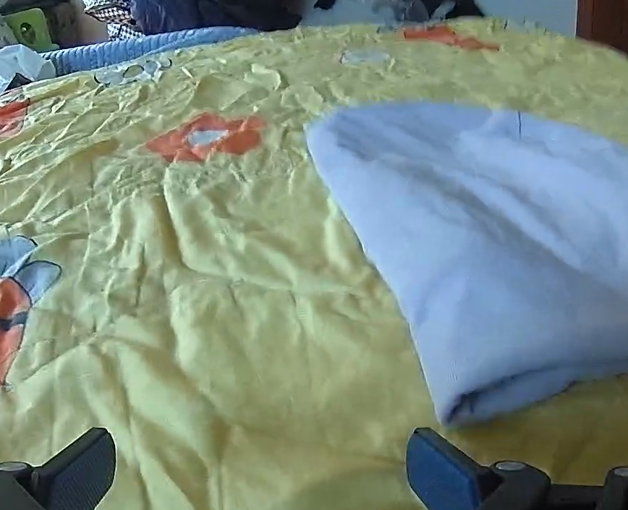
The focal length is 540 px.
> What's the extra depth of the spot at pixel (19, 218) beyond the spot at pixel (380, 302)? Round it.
About 9 centimeters
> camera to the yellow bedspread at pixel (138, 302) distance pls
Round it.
About 25 centimeters
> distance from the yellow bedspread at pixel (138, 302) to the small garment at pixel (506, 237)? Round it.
About 17 centimeters
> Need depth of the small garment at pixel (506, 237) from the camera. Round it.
About 21 centimeters
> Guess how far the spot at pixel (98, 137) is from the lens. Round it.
About 45 centimeters
